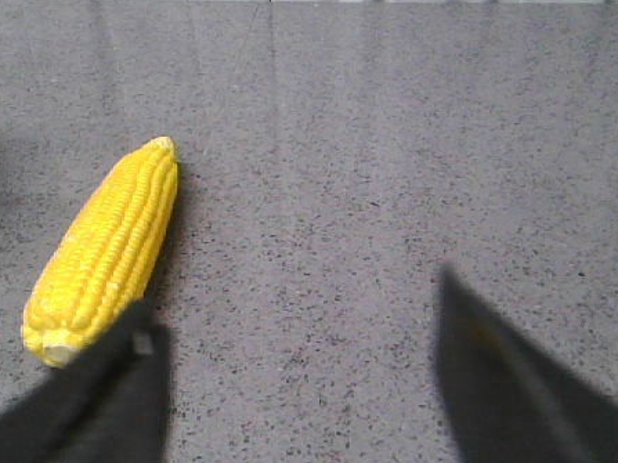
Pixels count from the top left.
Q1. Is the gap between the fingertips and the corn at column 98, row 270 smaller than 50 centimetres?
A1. Yep.

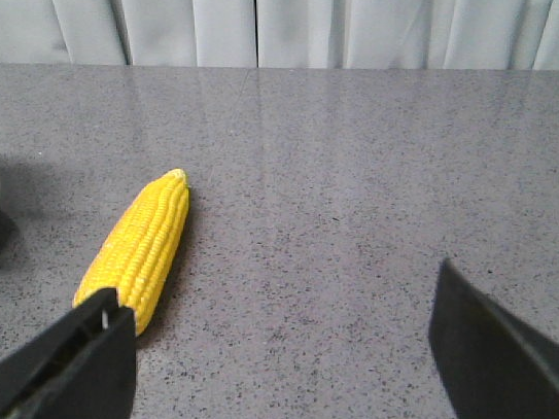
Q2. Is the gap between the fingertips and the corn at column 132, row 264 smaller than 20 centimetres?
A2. Nope.

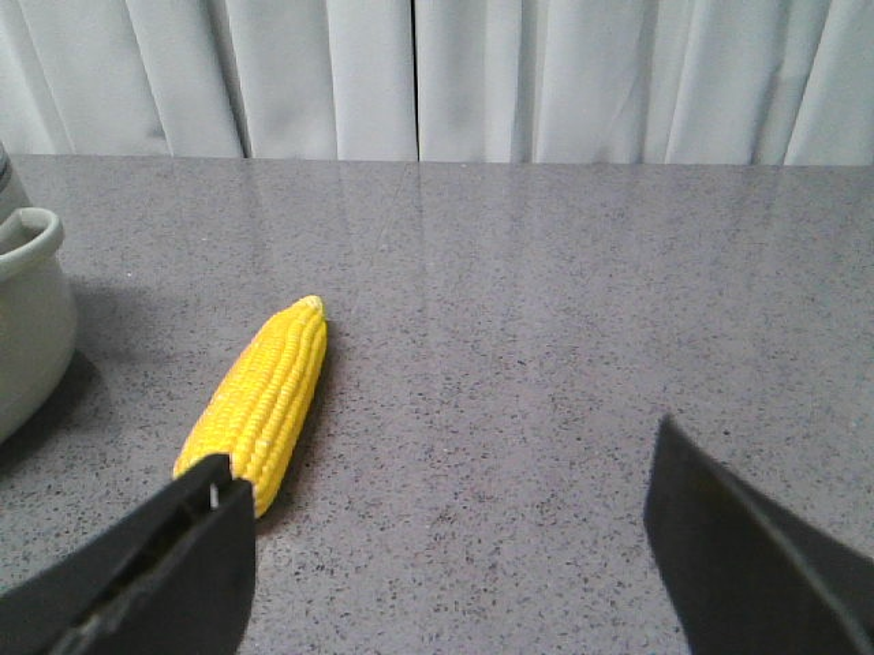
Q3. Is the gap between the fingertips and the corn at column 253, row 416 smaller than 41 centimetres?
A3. Yep.

